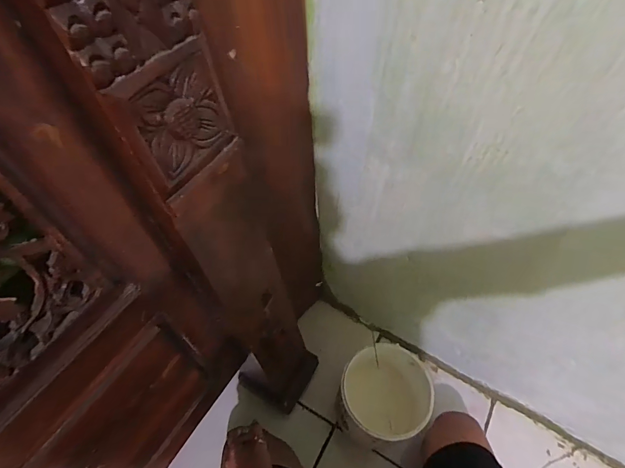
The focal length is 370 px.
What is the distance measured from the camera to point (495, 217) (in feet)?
1.779

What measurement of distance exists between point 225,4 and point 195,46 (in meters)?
0.086

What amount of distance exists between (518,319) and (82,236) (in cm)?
69.9

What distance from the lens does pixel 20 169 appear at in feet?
0.942

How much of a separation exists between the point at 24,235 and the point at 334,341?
0.849 meters

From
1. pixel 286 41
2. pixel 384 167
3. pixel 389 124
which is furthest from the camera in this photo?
pixel 384 167

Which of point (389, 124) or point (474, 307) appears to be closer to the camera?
point (389, 124)

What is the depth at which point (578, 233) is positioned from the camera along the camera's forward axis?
490 millimetres

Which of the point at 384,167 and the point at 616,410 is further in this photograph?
the point at 616,410

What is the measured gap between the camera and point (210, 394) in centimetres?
63.1

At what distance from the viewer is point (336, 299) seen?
1.019 m

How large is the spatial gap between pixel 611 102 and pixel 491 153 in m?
0.128

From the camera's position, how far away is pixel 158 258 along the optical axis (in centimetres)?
44.2

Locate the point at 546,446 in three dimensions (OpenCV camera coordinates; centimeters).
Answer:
(54.3, 49.3, 86.3)

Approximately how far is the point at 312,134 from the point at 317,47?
5.75 inches

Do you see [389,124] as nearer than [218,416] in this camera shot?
Yes

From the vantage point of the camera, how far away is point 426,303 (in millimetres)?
805

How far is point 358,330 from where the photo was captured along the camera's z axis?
1.058m

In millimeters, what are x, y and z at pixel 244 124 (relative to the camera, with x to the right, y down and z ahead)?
(-91, -146, 499)

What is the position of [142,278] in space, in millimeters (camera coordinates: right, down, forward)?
(-197, 52, 431)

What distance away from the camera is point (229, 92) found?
43.8 centimetres

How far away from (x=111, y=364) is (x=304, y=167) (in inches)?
15.89

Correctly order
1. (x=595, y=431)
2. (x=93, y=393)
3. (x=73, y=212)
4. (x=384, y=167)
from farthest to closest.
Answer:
1. (x=595, y=431)
2. (x=384, y=167)
3. (x=93, y=393)
4. (x=73, y=212)
